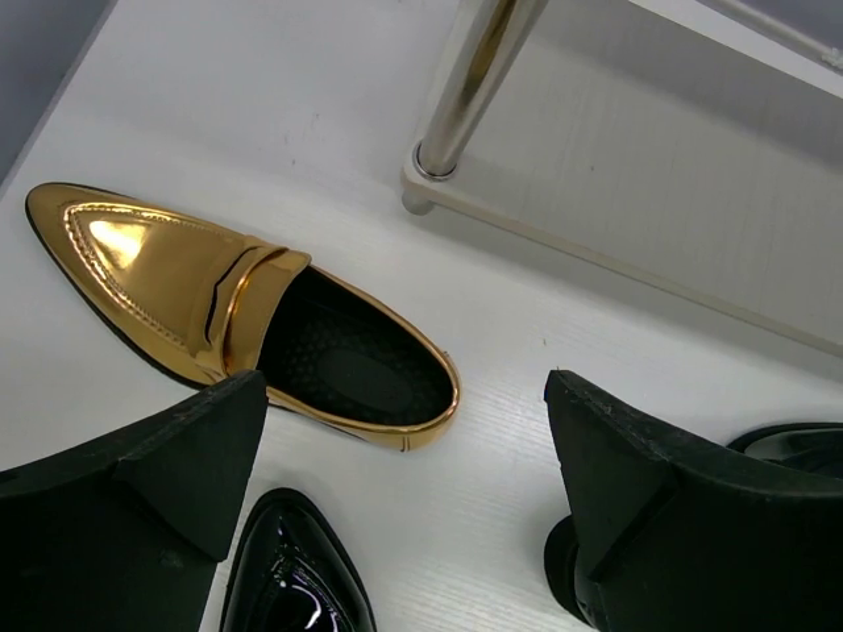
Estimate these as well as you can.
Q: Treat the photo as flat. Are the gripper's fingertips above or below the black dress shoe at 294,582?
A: Above
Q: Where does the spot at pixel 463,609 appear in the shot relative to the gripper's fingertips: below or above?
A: Below
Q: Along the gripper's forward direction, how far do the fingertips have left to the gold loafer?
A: 0.109 m
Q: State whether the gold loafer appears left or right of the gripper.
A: Left
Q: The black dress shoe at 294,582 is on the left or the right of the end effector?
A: Left
